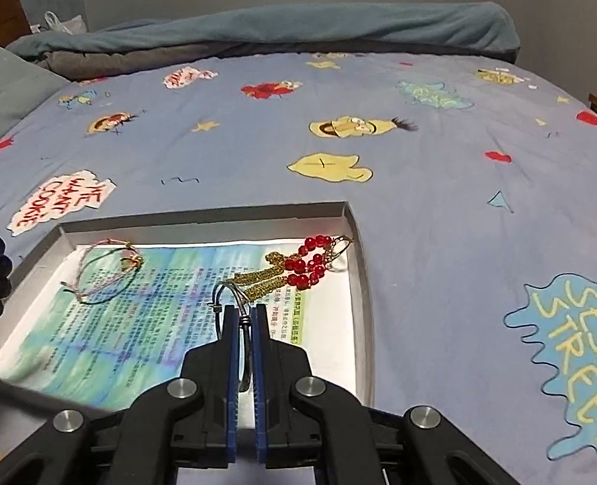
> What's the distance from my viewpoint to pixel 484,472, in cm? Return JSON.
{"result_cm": 5.5}
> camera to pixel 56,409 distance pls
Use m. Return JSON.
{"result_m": 0.171}
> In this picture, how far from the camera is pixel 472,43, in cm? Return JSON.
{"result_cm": 91.0}
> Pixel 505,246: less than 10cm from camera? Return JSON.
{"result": false}
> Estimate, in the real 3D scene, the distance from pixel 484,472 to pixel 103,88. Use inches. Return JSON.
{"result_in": 43.4}
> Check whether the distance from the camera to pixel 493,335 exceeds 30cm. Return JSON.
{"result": false}
